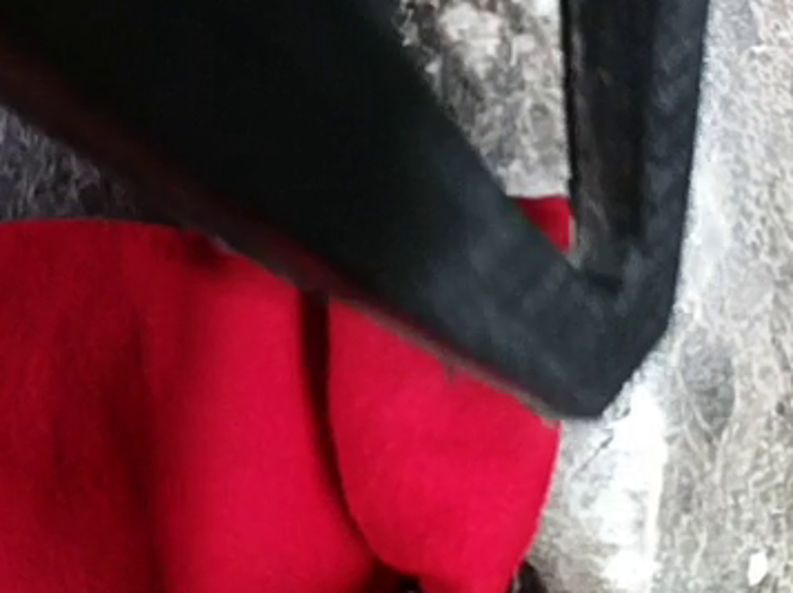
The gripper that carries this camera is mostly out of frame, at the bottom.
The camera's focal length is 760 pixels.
**Question:** How much should the hand move in the plane normal to the approach direction to point right at the red fabric seen at x=87, y=471?
**Answer:** 5.2 centimetres left, 1.2 centimetres up

**Question:** How much reach is still needed along the approach axis to get level with the red fabric seen at x=87, y=471?
**Answer:** approximately 0.7 centimetres

